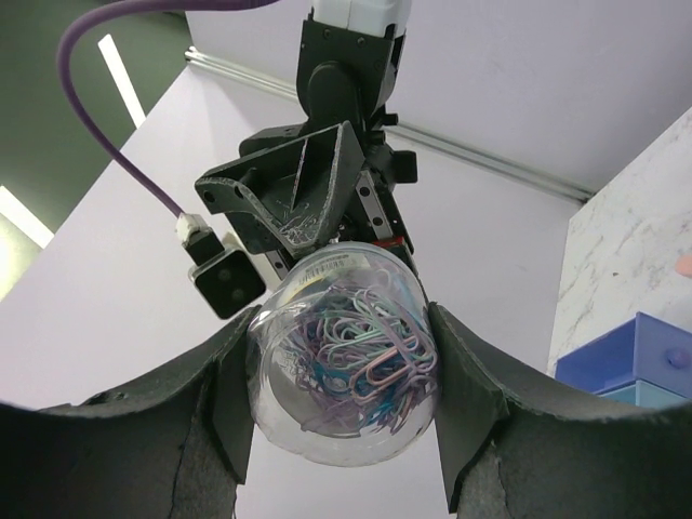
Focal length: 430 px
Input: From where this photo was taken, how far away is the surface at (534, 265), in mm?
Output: 845 millimeters
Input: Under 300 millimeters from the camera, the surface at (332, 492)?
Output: No
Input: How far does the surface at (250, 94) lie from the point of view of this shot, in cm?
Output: 92.8 centimeters
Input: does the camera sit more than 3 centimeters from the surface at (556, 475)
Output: Yes
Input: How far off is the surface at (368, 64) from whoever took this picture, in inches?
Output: 10.3 inches
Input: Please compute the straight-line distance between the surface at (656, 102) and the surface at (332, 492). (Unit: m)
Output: 0.820 meters
